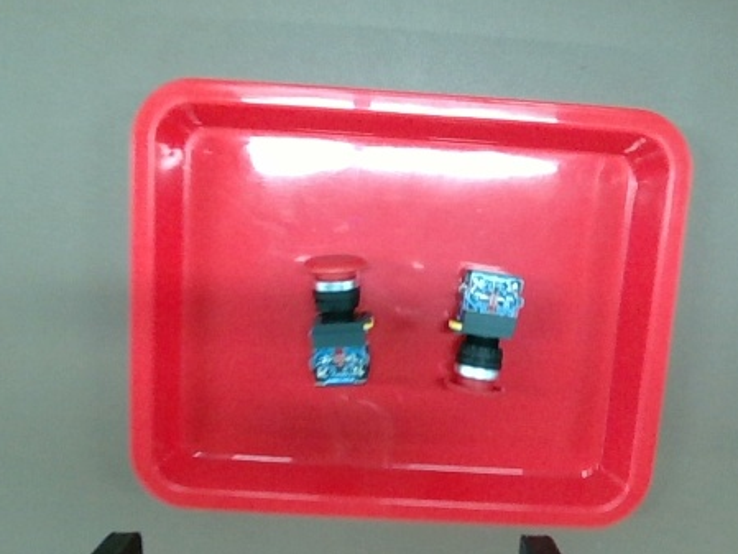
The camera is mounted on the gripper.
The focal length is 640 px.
aim check on the red tray at [221, 400], tolerance 1.6 inches
Write 1 for yes and 0 for no.
Answer: 0
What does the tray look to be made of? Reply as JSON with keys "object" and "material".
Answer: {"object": "tray", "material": "plastic"}
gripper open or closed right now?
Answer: Open
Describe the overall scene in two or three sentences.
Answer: A red rectangular tray with rounded corners sits on a plain grey-green surface. Inside it lie two similar push-button switch assemblies with red caps, silver rings, black bodies and blue contact blocks, pointing in opposite directions. Bright light reflects off the upper part of the tray, and two dark gripper tips show at the bottom edge.
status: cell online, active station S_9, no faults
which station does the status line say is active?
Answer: S_9
